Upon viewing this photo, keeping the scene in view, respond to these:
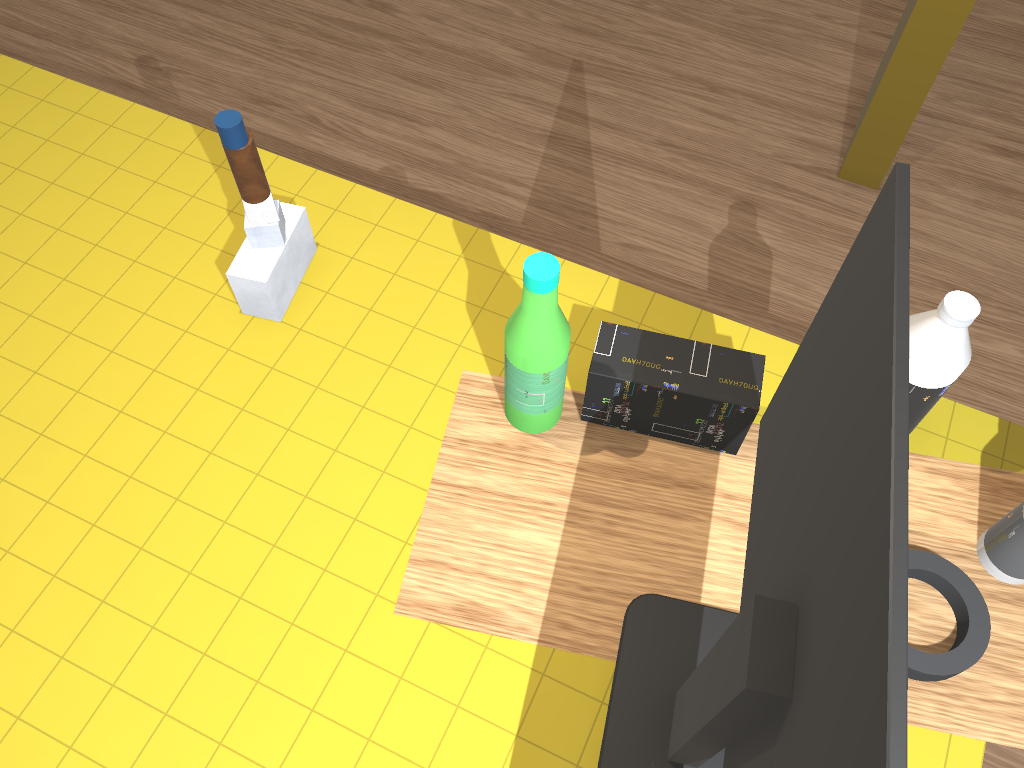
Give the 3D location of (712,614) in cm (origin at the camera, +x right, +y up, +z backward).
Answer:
(18.0, -20.7, -77.7)

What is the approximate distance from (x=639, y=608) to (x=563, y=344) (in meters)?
0.247

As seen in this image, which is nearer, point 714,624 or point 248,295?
point 714,624

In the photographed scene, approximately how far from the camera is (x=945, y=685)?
0.757 meters

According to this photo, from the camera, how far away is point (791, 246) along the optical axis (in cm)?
197.2

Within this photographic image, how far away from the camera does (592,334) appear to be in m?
0.948

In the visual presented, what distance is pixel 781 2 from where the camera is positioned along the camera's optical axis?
2.437m

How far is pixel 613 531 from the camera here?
0.828m

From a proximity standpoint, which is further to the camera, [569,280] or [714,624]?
[569,280]

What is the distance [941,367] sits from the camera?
75.6 centimetres

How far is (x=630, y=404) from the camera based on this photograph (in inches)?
33.08

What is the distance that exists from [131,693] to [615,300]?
0.615 metres

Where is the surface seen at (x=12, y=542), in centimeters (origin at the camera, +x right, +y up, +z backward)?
(-47.2, -15.0, -81.7)

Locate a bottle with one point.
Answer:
[536,349]

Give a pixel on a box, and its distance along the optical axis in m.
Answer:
(673, 388), 0.803 m

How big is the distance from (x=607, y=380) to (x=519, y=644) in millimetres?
254

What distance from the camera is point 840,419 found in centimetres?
50.7

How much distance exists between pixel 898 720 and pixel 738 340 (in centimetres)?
63.6

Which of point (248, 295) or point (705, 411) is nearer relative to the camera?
point (705, 411)
